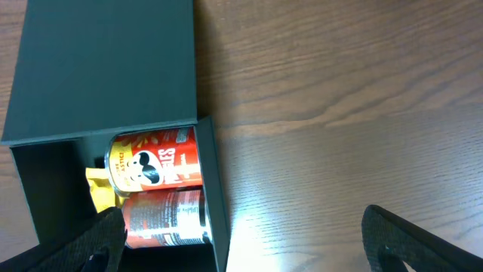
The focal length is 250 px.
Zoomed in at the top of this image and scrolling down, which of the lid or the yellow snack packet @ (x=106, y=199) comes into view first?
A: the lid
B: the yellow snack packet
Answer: A
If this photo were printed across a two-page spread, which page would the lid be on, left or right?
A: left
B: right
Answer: A
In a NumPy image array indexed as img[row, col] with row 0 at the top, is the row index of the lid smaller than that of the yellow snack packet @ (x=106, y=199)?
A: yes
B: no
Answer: A
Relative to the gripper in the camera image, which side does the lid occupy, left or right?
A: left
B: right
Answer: A
